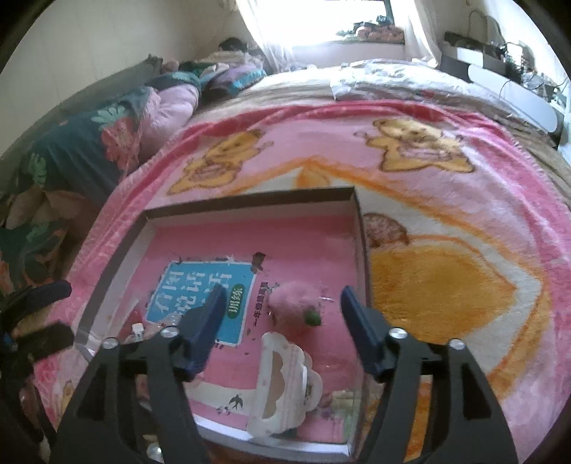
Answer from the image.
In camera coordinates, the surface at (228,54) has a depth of 62.8 inches.
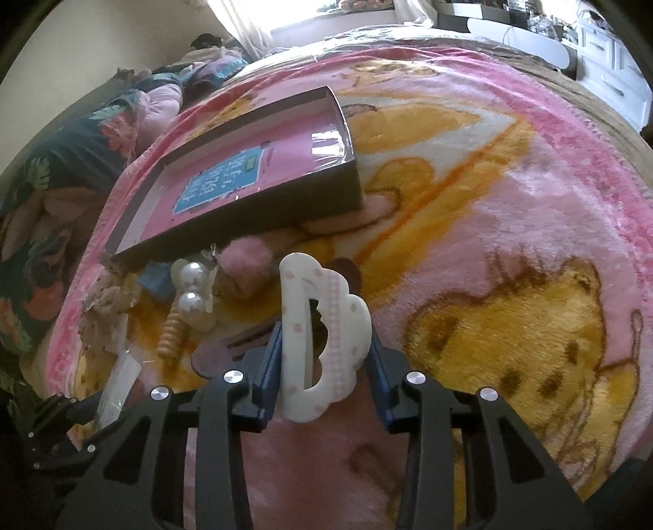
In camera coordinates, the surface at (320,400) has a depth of 3.5 inches.
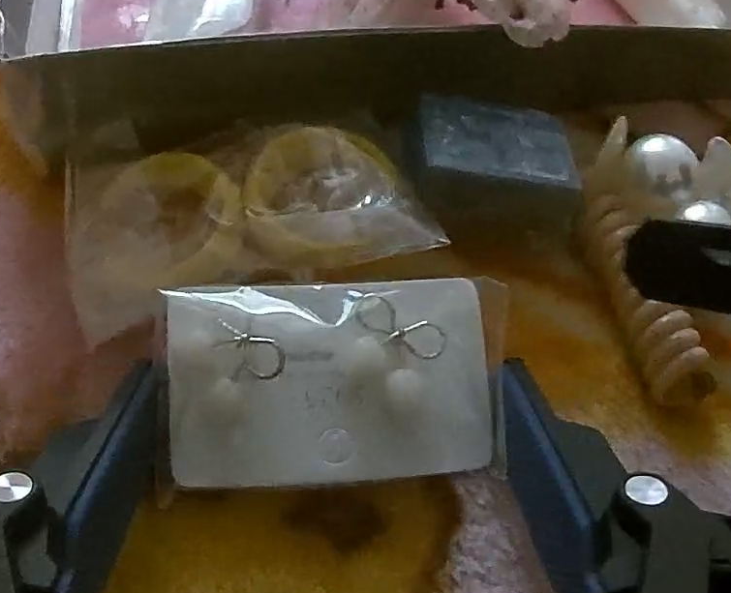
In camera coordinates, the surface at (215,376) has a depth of 4.2 inches.
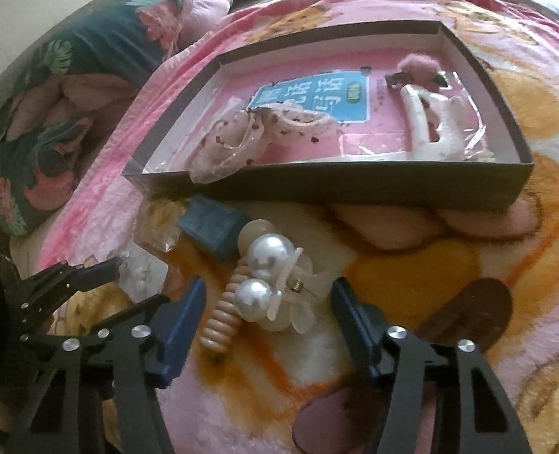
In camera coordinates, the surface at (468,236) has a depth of 4.3 inches.
